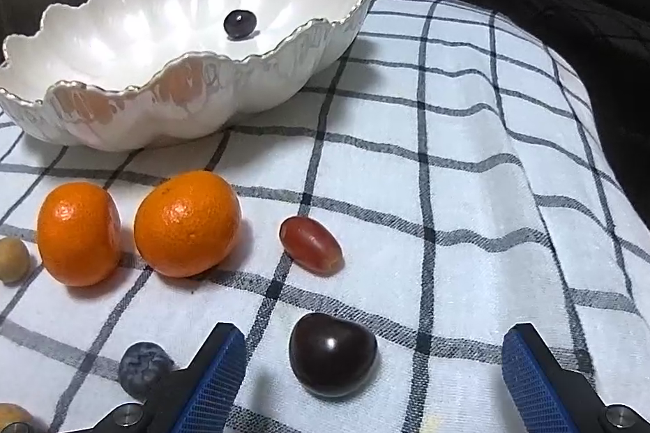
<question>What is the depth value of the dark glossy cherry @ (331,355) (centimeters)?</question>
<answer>Around 12.7 centimeters.</answer>
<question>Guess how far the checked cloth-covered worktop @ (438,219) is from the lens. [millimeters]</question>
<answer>Approximately 195 millimeters.</answer>
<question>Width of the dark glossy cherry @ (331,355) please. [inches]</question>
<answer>That'd be about 1.1 inches.</answer>
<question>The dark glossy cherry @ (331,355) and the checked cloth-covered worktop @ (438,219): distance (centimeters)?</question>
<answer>About 9.0 centimeters, straight-line.</answer>
